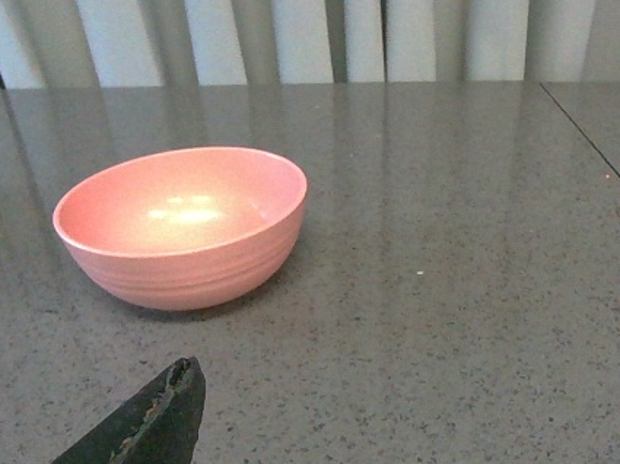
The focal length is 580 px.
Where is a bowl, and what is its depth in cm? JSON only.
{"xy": [180, 228], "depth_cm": 38.0}
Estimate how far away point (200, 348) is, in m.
0.296
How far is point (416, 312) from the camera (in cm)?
31.8
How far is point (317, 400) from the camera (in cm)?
26.3
